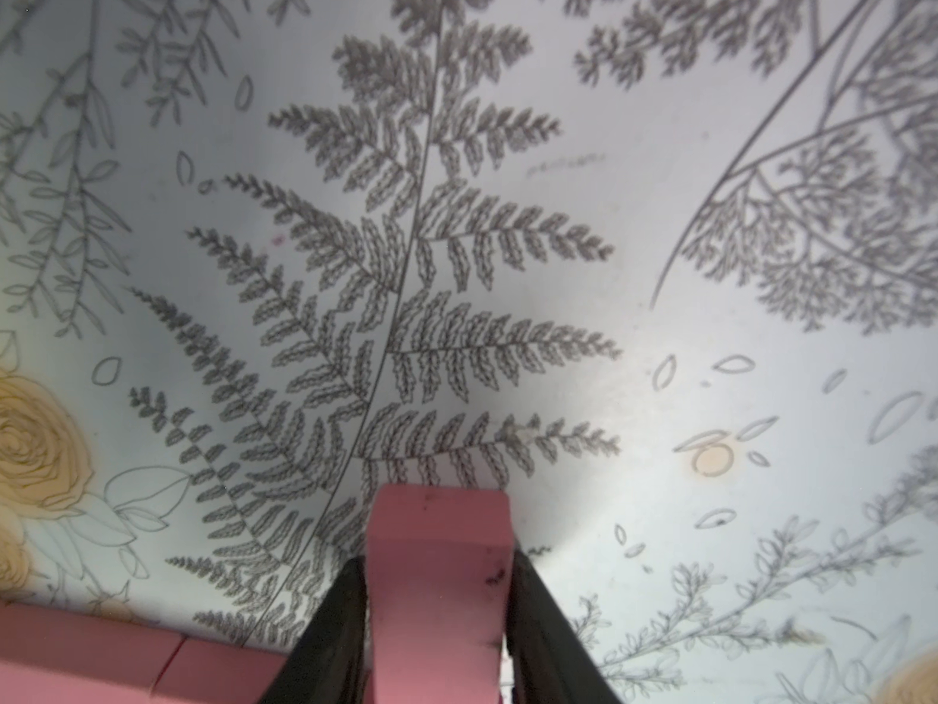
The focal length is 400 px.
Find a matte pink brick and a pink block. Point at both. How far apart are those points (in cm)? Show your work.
Matte pink brick: pixel (214, 673), depth ≈ 10.6 cm
Pink block: pixel (440, 533), depth ≈ 7.6 cm
Offset in the image plane ≈ 7.6 cm
Depth offset = 10.6 − 7.6 = 3.0 cm
Total distance = √(offset in the image plane² + depth offset²) = √(7.6² + 3.0²) = 8.2 cm
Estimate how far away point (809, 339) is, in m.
0.073
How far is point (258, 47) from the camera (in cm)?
6.5
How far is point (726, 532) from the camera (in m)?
0.088
